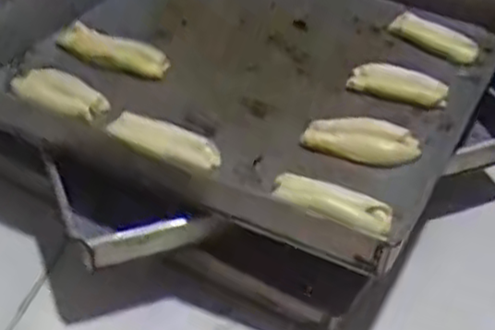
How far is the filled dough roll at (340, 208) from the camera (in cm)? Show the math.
Edge pixels: (275, 180), (392, 224)
Actual size ~ 10.6 cm
Size in the image = sqrt((392 - 275)**2 + (224 - 180)**2) = 125 px
Focal length ~ 720 px
Distance from the camera = focal length * actual size / size in the image = 720 * 10.6 / 125 = 61.1 cm
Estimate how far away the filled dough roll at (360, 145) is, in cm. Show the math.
Edge pixels: (303, 132), (421, 152)
Actual size ~ 11.3 cm
Size in the image = sqrt((421 - 303)**2 + (152 - 132)**2) = 120 px
Distance from the camera = focal length * actual size / size in the image = 720 * 11.3 / 120 = 67.8 cm
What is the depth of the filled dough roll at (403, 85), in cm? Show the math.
Edge pixels: (351, 72), (447, 96)
Actual size ~ 10.3 cm
Size in the image = sqrt((447 - 351)**2 + (96 - 72)**2) = 99 px
Distance from the camera = focal length * actual size / size in the image = 720 * 10.3 / 99 = 74.9 cm
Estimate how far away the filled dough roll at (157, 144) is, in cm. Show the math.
Edge pixels: (109, 123), (221, 162)
Actual size ~ 10.7 cm
Size in the image = sqrt((221 - 109)**2 + (162 - 123)**2) = 119 px
Distance from the camera = focal length * actual size / size in the image = 720 * 10.7 / 119 = 64.7 cm
